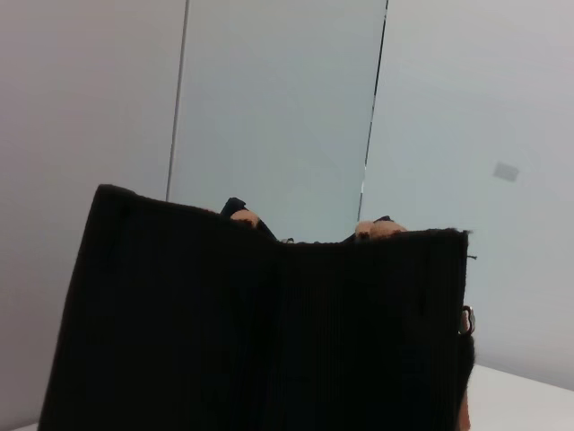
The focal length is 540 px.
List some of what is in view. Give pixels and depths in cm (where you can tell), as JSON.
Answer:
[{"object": "grey panelled wall", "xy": [268, 98], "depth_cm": 60.3}, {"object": "bag", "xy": [268, 342]}]

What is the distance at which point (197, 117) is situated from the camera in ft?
1.660

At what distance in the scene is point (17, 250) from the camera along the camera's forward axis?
38.0 centimetres

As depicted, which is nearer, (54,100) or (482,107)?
(54,100)

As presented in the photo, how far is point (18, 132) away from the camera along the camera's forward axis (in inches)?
14.34

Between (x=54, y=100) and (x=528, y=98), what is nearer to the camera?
(x=54, y=100)

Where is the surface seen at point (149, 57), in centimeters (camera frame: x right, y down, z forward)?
(-10.7, -13.0, 44.7)

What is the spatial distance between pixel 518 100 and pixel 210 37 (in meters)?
0.461

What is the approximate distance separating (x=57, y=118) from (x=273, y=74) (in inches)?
10.95

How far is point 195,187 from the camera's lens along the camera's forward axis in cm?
51.6

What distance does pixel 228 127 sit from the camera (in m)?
0.548

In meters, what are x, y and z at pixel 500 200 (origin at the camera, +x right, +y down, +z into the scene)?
(0.303, -0.024, 0.763)

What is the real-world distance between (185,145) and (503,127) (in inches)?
18.83

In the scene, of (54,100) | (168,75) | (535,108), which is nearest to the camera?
(54,100)

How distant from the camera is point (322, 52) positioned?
2.270 feet

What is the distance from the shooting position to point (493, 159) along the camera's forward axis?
2.517ft

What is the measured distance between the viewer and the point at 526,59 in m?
0.747

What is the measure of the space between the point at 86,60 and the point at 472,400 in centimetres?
50.9
